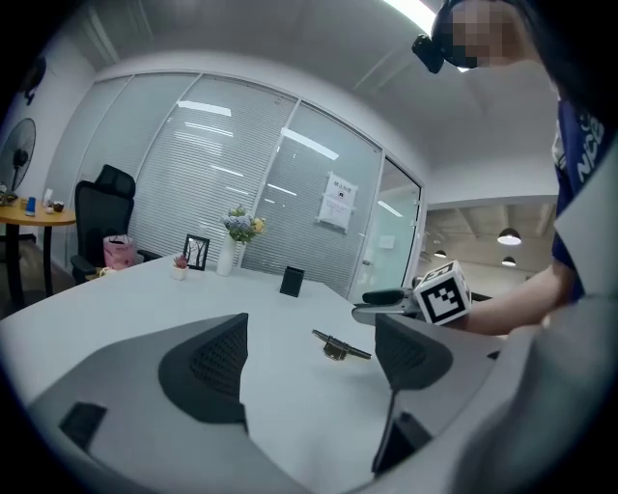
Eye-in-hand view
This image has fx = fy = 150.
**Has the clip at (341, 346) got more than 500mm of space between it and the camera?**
No.

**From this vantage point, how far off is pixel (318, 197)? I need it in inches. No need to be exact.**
49

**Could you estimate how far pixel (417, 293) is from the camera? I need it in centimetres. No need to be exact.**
17

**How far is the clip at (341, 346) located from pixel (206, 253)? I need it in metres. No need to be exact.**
0.68

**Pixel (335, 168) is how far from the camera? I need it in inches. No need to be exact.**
50

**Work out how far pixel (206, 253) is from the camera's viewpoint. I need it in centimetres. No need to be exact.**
61

